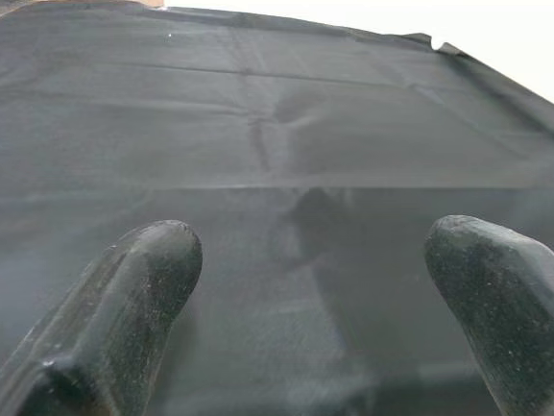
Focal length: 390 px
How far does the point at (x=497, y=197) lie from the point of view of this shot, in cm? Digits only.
27.0
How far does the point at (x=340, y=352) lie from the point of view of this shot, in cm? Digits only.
15.2
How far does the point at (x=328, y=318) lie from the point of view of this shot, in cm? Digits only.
16.4
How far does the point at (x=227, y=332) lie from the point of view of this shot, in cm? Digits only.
15.3
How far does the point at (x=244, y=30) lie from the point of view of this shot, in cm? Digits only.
58.8
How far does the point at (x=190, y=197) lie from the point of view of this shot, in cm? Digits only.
22.1
